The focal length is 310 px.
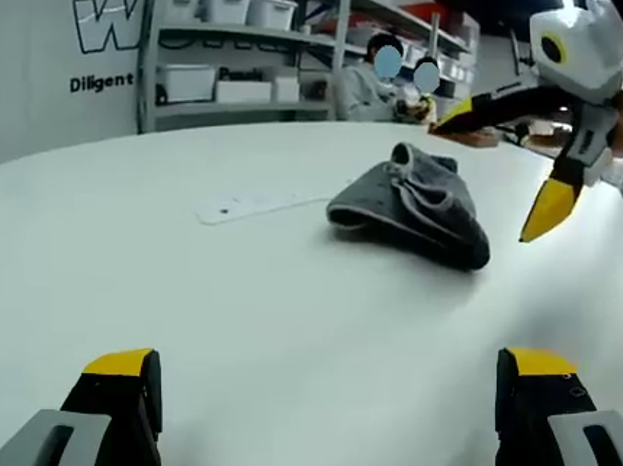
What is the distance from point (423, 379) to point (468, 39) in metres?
5.267

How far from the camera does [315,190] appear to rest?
1.513 feet

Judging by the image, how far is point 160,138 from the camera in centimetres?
72.4

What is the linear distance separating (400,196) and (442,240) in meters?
0.084

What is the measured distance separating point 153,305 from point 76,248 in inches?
5.48

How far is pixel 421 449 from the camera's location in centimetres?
13.2

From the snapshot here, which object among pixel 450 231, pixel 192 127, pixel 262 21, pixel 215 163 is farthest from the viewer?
pixel 192 127

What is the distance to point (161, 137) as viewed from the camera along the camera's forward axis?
738 mm

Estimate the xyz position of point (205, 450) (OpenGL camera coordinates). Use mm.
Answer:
(-57, -114, -124)

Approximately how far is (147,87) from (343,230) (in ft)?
5.919

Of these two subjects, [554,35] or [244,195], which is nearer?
[554,35]

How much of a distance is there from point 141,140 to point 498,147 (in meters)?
1.576

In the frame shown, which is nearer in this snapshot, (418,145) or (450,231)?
(450,231)

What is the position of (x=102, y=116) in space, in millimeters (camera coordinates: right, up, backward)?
(-1626, 864, -1846)

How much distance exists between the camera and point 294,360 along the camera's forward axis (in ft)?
0.622

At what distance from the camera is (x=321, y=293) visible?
0.253m

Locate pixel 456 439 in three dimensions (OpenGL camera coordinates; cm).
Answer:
(8.2, -12.2, -13.5)

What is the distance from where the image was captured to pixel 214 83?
6.631 ft

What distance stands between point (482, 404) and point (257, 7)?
2391 mm

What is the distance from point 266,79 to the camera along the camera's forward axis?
2551 millimetres

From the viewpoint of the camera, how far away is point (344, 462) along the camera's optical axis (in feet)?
0.417

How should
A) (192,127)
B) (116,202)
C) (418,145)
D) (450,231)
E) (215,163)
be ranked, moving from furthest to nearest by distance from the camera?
(192,127) > (418,145) > (215,163) > (116,202) > (450,231)

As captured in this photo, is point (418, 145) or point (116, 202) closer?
point (116, 202)
